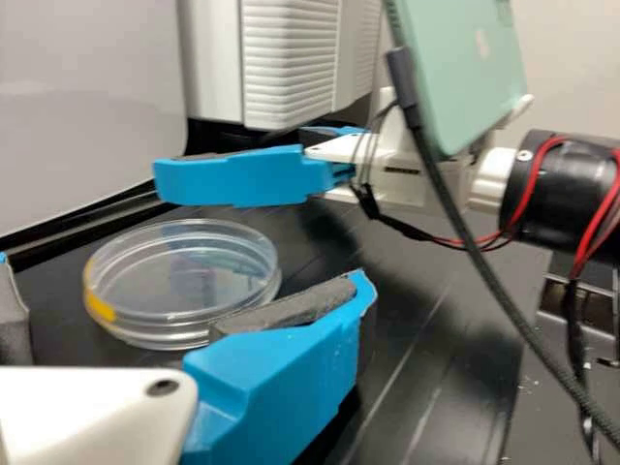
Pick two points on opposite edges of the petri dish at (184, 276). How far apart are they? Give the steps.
Physical span: about 8.9 cm
Edges: (85, 305), (278, 263)
Span in the image = sqrt((278 - 85)^2 + (305 - 263)^2) = 198 px
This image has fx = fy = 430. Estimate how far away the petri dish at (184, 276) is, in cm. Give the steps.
Distance = focal length * physical span / span in the image = 430 * 8.9 / 198 = 19.3 cm
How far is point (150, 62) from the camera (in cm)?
32.4
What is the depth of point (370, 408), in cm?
16.5
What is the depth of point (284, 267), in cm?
25.6
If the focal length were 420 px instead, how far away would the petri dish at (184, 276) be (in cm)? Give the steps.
Distance = focal length * physical span / span in the image = 420 * 8.9 / 198 = 18.9 cm
